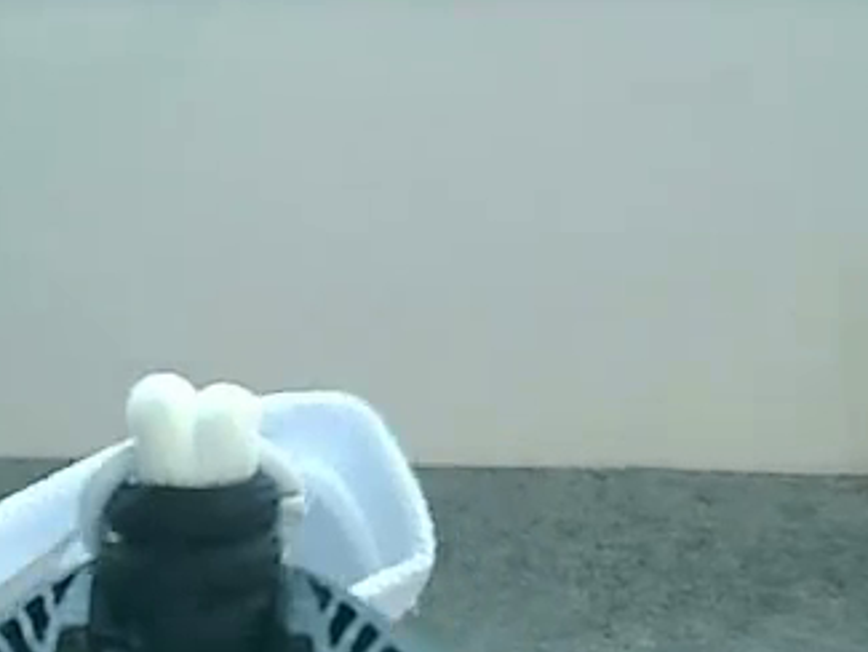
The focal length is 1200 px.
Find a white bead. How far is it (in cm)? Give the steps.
Location: (180, 426)
Endpoints: (129, 430), (260, 430)
Size in pixels = 260 - 129 = 131 px
Physical size ≈ 1.2 cm
Depth = focal length · physical size / size in pixels = 1200 · 1.2 / 131 = 11.0 cm
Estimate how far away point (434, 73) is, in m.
0.464
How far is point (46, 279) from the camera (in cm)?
50.8
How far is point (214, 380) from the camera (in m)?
0.524
